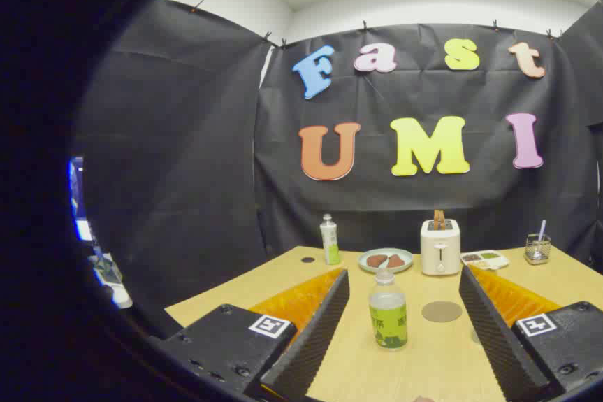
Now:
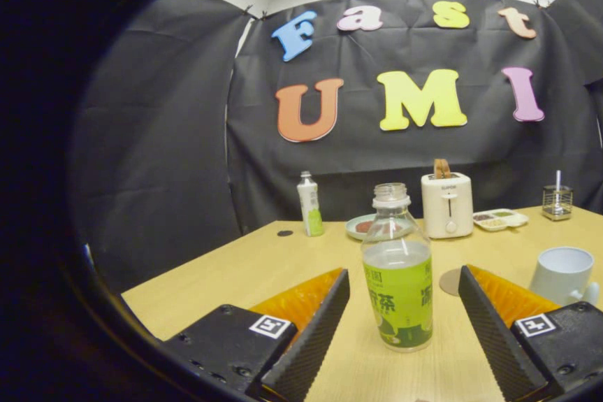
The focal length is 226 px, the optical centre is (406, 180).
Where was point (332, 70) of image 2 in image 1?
[350, 113]
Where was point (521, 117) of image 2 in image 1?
[520, 165]
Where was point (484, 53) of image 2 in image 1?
[491, 97]
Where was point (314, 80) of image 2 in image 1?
[333, 122]
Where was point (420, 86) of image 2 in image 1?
[429, 133]
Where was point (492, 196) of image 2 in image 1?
[487, 235]
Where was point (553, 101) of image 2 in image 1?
[554, 145]
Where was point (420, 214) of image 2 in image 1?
[418, 254]
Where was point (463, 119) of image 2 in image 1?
[466, 167]
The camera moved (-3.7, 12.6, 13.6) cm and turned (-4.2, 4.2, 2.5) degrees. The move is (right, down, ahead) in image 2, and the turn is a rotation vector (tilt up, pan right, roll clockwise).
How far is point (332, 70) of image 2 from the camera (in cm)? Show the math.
Match in image 1: (350, 113)
Lens distortion: too large to triangulate
Estimated depth: about 84.0 cm
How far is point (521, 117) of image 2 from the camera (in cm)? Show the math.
Match in image 1: (520, 165)
Lens distortion: too large to triangulate
Estimated depth: about 82.7 cm
